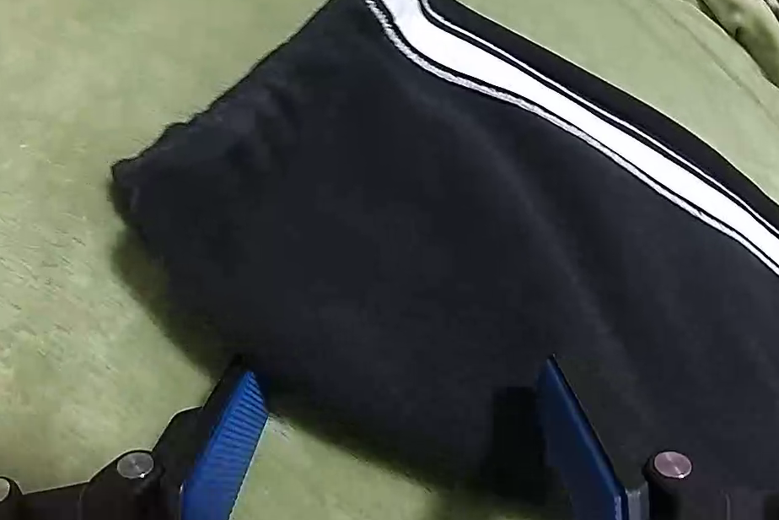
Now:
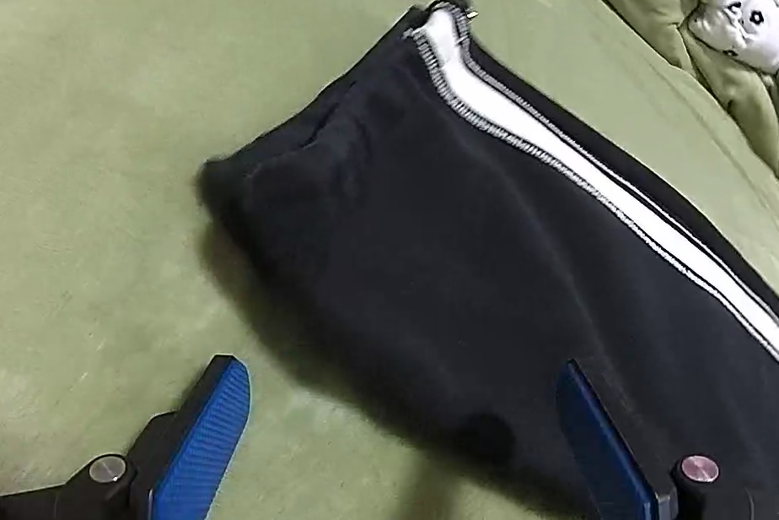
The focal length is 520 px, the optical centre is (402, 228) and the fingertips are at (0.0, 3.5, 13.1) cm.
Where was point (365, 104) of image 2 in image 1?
[291, 68]
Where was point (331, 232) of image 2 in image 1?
[239, 216]
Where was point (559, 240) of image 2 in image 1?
[540, 193]
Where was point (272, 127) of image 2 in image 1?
[196, 113]
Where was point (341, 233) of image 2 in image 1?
[254, 219]
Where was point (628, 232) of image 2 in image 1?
[625, 175]
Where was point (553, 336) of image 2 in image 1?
[531, 301]
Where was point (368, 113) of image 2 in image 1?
[293, 78]
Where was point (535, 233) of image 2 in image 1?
[503, 190]
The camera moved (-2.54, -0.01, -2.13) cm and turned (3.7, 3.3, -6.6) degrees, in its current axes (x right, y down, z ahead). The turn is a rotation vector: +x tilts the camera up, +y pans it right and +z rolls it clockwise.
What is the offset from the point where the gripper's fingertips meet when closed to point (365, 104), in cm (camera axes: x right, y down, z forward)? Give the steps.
Same point in image 1: (291, 68)
Lens distortion: small
Without the rotation = (291, 68) rotated by (-3.7, -3.3, 6.6) degrees = (279, 89)
Shift in x = 279 − 365 = -86 px
Pixels from centre = 279 − 402 = -123 px
Depth = (focal length × move right − pixels from centre × move ahead) ÷ shift = (520 × (-2.54) − (-123) × (-2.13)) ÷ (-86) = (-1320.8 − 261.99) ÷ (-86) = -1582.79 ÷ (-86) = 18.4 cm
Right of the camera = (x − centre x) × depth ÷ focal length = (365 − 402) × 18.4 ÷ 520 = -1.3 cm
Down from the camera = (y − centre y) × depth ÷ focal length = (104 − 228) × 18.4 ÷ 520 = -4.4 cm
From the fingertips = (right, down, depth) − fingertips = (-1.3, -4.4, 18.4) − (0.0, 3.5, 13.1) = (-1.3, -7.9, 5.3) cm
Between the fingers? no
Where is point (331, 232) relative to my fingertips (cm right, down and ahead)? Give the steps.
Same point in image 1: (239, 216)
Lens distortion: small
Without the rotation = (239, 216) rotated by (-3.7, -3.3, 6.6) degrees = (206, 229)
Shift in x = 206 − 331 = -125 px
Pixels from centre = 206 − 402 = -196 px
Depth = (focal length × move right − pixels from centre × move ahead) ÷ shift = (520 × (-2.54) − (-196) × (-2.13)) ÷ (-125) = (-1320.8 − 417.48) ÷ (-125) = -1738.28 ÷ (-125) = 13.9 cm
Right of the camera = (x − centre x) × depth ÷ focal length = (331 − 402) × 13.9 ÷ 520 = -1.9 cm
Down from the camera = (y − centre y) × depth ÷ focal length = (232 − 228) × 13.9 ÷ 520 = 0.1 cm
From the fingertips = (right, down, depth) − fingertips = (-1.9, 0.1, 13.9) − (0.0, 3.5, 13.1) = (-1.9, -3.4, 0.8) cm
Between the fingers? no
